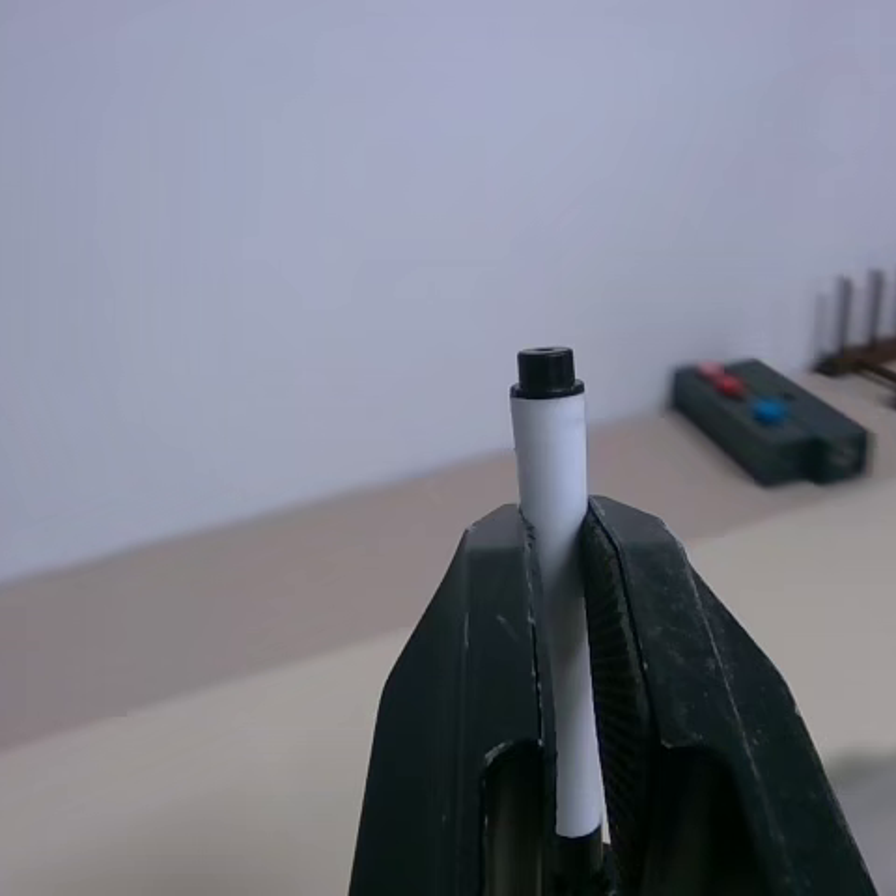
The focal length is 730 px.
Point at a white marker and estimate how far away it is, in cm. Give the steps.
Pixel: (549, 392)
Endpoints: (545, 349), (568, 837)
Size in the image = sqrt((568 - 545)**2 + (837 - 349)**2) = 489 px
Real size ~ 6.6 cm
Depth = focal length * real size / size in the image = 730 * 6.6 / 489 = 9.9 cm
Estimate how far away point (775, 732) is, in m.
0.061
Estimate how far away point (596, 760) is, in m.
0.100
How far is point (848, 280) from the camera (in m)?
0.698
